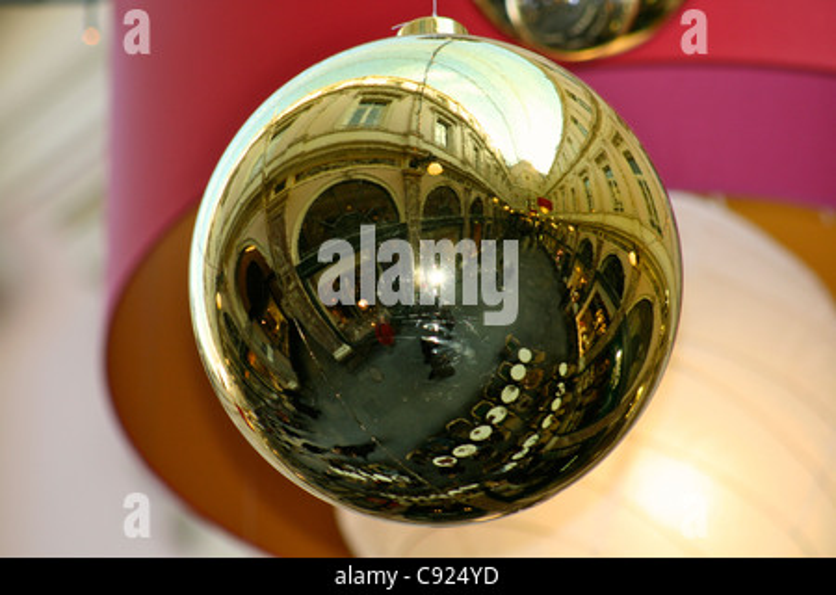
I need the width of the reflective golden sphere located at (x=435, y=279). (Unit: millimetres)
144 millimetres

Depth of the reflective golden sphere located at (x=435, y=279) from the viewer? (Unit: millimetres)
613 millimetres

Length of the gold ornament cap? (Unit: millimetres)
21 millimetres

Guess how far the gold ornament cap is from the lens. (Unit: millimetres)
700 millimetres

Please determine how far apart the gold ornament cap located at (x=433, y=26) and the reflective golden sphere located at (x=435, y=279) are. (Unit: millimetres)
120 millimetres

